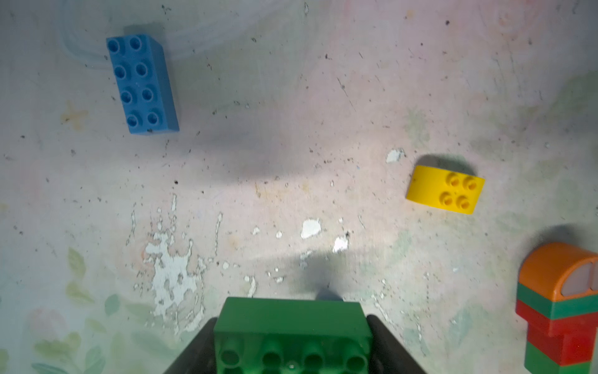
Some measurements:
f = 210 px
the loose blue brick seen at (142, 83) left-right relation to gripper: left
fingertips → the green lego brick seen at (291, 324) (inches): 0.8
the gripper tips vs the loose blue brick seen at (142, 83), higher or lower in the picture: lower
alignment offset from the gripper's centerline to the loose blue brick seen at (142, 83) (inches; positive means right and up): -4.6, 3.5
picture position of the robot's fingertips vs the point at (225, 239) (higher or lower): lower
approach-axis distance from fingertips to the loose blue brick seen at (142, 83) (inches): 4.8
